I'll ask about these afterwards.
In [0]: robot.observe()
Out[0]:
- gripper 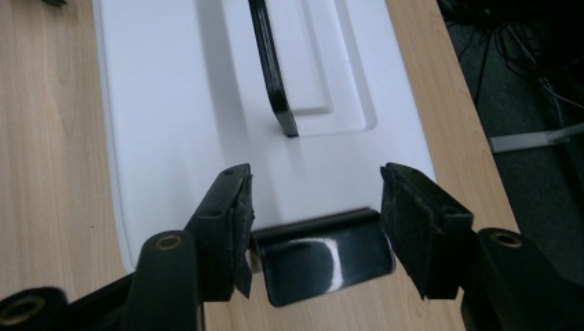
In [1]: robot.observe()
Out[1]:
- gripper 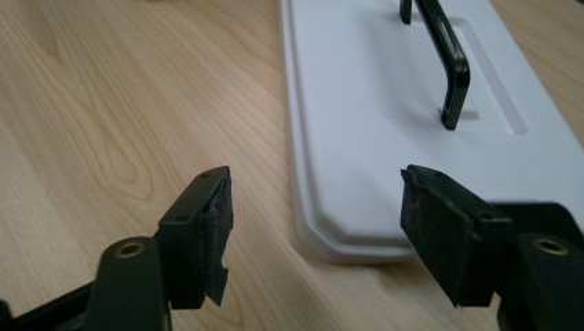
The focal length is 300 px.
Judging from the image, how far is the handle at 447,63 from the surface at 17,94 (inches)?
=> 9.1
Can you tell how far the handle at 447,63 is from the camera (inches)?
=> 5.8
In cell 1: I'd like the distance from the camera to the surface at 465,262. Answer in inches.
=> 2.7
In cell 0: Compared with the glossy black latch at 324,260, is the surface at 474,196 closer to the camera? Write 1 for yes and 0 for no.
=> 0
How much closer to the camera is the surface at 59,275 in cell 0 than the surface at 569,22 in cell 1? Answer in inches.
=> 3.2
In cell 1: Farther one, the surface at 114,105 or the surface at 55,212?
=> surface at 114,105
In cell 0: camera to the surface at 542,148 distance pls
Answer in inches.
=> 52.5
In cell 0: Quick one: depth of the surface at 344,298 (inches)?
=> 11.7
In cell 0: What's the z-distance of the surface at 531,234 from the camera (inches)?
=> 47.5
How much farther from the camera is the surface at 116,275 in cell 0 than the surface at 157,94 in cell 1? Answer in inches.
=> 2.4
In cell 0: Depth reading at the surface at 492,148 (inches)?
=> 48.3
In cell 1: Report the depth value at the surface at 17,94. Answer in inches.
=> 6.6
